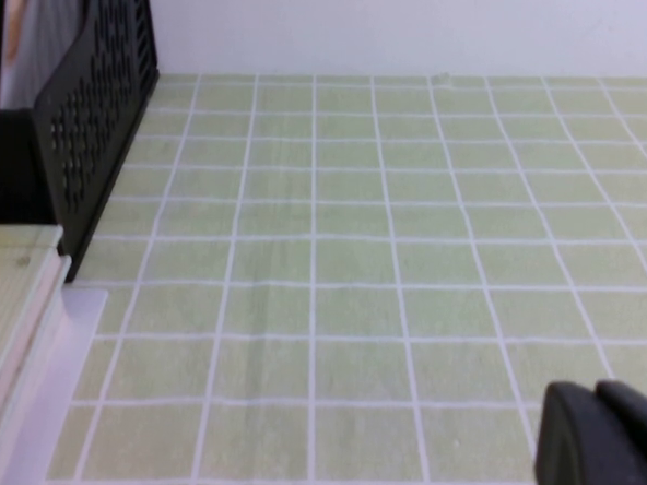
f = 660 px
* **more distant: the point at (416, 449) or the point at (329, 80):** point at (329, 80)
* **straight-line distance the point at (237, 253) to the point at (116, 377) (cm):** 11
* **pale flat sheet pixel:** (45, 414)
